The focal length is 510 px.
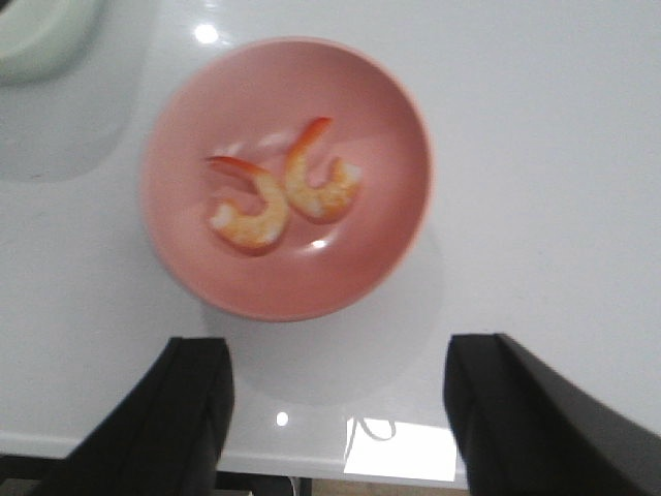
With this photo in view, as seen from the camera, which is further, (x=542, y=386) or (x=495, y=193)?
(x=495, y=193)

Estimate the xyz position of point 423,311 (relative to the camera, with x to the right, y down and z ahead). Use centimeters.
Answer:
(5.6, 4.3, 29.3)

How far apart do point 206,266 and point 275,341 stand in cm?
6.5

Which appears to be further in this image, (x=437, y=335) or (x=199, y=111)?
(x=437, y=335)

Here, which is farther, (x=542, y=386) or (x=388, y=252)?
(x=388, y=252)

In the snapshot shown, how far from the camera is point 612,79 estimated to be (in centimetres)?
32.2

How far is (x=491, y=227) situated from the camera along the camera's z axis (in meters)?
0.302

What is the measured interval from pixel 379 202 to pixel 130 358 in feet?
0.533

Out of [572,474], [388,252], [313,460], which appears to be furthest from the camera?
[313,460]

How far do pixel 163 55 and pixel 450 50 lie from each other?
0.179 metres

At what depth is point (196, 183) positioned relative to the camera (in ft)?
0.897

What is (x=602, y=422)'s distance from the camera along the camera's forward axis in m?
0.078

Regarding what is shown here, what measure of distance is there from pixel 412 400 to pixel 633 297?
14.2 cm

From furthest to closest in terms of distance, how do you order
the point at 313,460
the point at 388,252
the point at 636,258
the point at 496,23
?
the point at 496,23 → the point at 636,258 → the point at 313,460 → the point at 388,252

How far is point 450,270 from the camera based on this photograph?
11.72 inches

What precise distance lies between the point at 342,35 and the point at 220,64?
0.104 metres

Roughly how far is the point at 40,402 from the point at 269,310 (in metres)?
0.148

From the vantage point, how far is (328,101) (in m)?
0.283

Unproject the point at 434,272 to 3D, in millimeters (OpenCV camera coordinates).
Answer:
(62, 21, 297)

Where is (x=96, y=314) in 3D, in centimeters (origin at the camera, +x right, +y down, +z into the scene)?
(-12.9, 4.4, 28.7)

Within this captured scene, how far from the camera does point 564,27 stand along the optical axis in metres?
0.328

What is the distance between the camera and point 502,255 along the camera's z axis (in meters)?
0.300

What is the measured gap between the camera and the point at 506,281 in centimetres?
29.7
